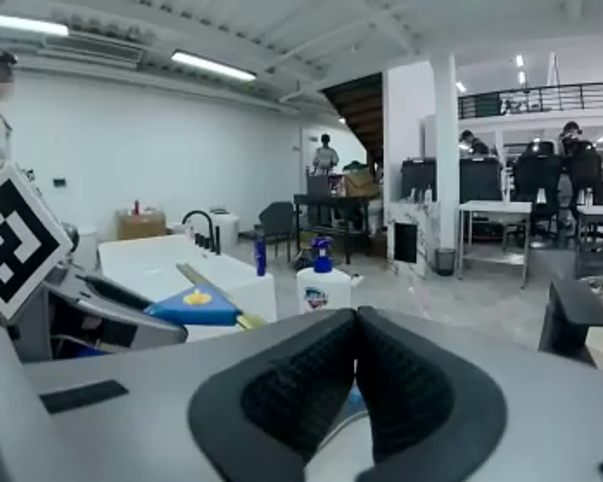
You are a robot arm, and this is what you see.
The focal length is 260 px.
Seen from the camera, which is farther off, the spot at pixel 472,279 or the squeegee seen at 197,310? Probably the spot at pixel 472,279.
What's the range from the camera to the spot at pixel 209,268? Maybe 5.6ft.
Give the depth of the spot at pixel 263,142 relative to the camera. 18.1ft from the camera.
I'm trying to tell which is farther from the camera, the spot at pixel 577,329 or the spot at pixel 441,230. Looks like the spot at pixel 441,230.
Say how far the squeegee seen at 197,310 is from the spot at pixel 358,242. Best guess: 13.5ft.
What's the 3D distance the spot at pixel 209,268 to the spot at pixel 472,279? I'd say 9.1ft.
